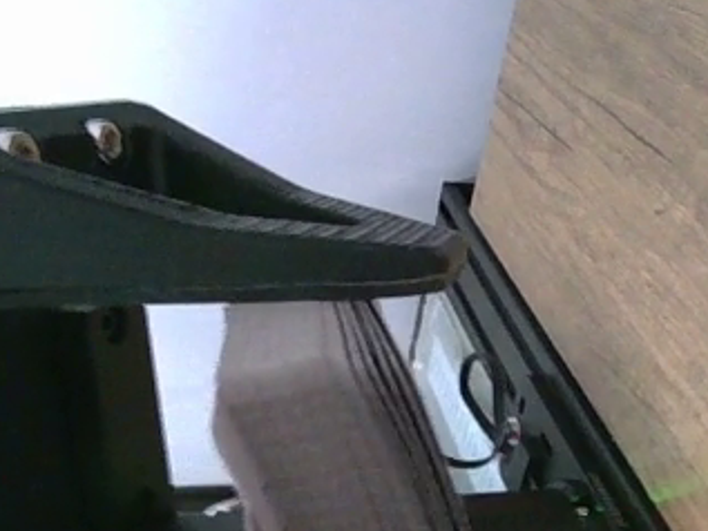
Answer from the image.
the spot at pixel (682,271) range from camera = 33 cm
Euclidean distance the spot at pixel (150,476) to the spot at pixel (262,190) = 7 cm
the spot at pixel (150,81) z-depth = 55 cm
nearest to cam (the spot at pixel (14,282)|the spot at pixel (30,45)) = The spot at pixel (14,282)
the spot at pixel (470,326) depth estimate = 55 cm
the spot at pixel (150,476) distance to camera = 18 cm
